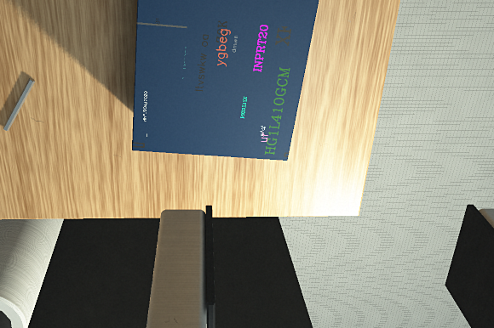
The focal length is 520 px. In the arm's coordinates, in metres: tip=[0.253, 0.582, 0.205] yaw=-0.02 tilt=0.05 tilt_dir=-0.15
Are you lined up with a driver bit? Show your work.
Driver bit: at (19, 104)
Spot straight below the gripper: (226, 4)
Gap right in the picture: about -0.182 m
Gap up in the picture: about -0.100 m
Picture right, in the arm's axes = (cos(yaw), sin(yaw)) = (cos(-0.02), sin(-0.02)) = (1.000, -0.020)
Picture up, in the arm's axes = (-sin(yaw), cos(yaw)) = (0.020, 1.000)
Move = gap right * picture right + gap up * picture up = -0.182 * (1.000, -0.020) + (-0.100) * (0.020, 1.000) = (-0.184, -0.096) m
New position = tip + move = (0.253, 0.582) + (-0.184, -0.096) = (0.069, 0.486) m
Distance to move = sqrt((-0.184)^2 + (-0.096)^2) = 0.208 m
Lined up (within 0.02 m)? 0.208 >= 0.02, so no
